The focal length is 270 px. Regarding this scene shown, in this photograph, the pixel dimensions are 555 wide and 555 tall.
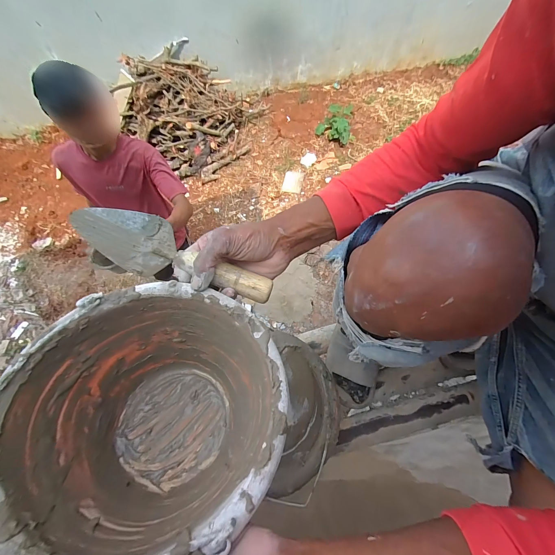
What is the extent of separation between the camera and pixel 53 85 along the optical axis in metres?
0.868

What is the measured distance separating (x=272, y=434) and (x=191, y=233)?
2.720m

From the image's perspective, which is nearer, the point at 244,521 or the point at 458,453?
the point at 244,521

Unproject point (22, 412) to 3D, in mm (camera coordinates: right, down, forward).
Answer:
(-235, 124, 246)

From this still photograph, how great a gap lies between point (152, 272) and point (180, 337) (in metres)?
0.099

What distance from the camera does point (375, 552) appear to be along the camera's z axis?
0.201 m

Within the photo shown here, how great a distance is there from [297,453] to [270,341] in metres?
0.283

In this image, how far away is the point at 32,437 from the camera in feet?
0.816

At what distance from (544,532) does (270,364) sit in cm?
25.0

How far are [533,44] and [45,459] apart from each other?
1.695 feet

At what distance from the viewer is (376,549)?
0.667 ft

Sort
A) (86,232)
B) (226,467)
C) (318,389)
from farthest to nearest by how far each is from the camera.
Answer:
(318,389) > (86,232) > (226,467)

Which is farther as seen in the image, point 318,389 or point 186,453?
point 318,389

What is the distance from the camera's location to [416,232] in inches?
7.38

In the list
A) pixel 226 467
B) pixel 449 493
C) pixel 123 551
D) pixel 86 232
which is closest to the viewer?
pixel 123 551

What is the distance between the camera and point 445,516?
22.8 cm

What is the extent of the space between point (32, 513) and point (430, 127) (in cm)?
52.9

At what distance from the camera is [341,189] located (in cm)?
33.9

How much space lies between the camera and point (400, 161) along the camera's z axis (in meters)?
0.336

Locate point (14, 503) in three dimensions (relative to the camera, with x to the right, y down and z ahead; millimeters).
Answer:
(-203, 174, 206)

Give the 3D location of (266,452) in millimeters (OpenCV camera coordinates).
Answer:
(-10, 156, 237)

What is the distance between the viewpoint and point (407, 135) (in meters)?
0.336

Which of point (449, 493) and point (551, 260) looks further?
point (449, 493)
